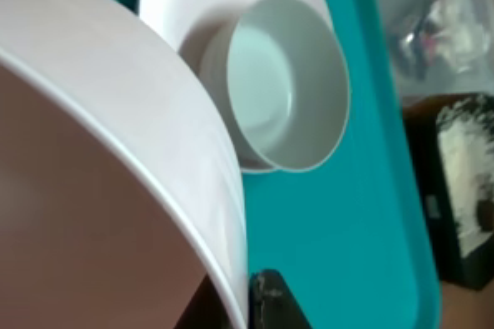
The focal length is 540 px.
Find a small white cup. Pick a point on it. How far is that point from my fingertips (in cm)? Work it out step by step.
Where the fingertips would meet: pixel (239, 292), depth ≈ 9.5 cm
Small white cup: pixel (273, 77), depth ≈ 41.4 cm
Forward = object depth − fingertip depth = 41.4 − 9.5 = 31.9 cm
Right of the fingertips ≈ 2.3 cm
Down from the fingertips ≈ -5.2 cm
Distance = √(forward² + right² + down²) = √(31.9² + 2.3² + (-5.2)²) = 32.4 cm
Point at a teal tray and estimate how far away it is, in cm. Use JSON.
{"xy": [336, 231], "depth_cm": 45.4}
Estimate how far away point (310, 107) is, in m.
0.412
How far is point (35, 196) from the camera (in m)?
0.141
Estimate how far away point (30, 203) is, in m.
0.142
